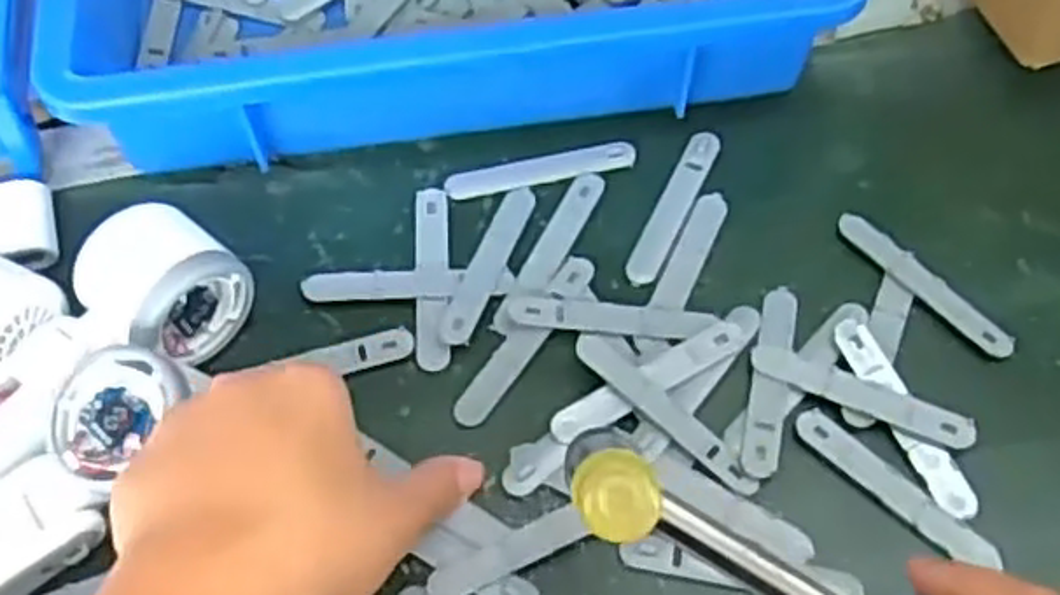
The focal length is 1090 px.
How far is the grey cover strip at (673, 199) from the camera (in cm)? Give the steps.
Edge pixels: (711, 132), (633, 285)
True size ≈ 8.2 cm
Size in the image = sqrt((711 - 633)^2 + (285 - 132)^2) = 172 px
Distance = focal length * true size / size in the image = 1090 * 8.2 / 172 = 52.0 cm
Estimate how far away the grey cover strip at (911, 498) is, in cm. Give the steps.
Edge pixels: (798, 415), (996, 569)
True size ≈ 10.3 cm
Size in the image = sqrt((996 - 798)^2 + (569 - 415)^2) = 251 px
Distance = focal length * true size / size in the image = 1090 * 10.3 / 251 = 44.7 cm
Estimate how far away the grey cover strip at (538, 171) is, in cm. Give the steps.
Edge pixels: (444, 189), (635, 151)
True size ≈ 9.6 cm
Size in the image = sqrt((635 - 444)^2 + (189 - 151)^2) = 195 px
Distance = focal length * true size / size in the image = 1090 * 9.6 / 195 = 53.7 cm
